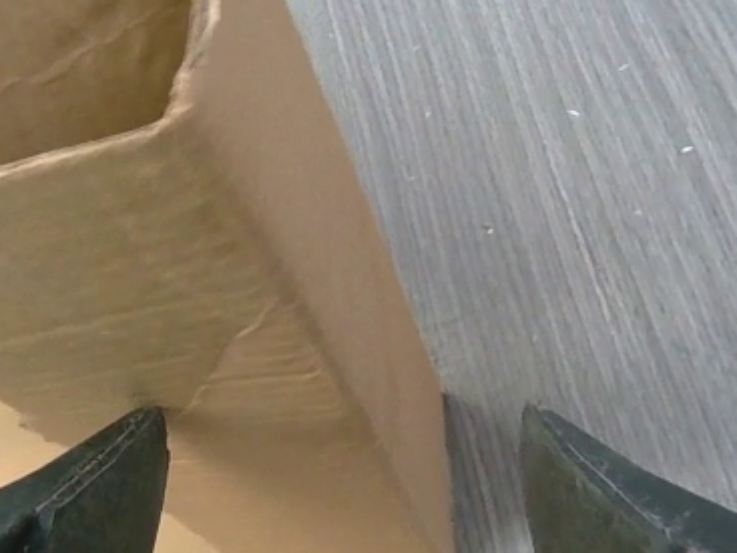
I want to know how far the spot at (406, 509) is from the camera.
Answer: 18.0 cm
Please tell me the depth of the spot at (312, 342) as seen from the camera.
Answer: 12.5 cm
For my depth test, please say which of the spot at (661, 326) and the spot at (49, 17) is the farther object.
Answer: the spot at (661, 326)
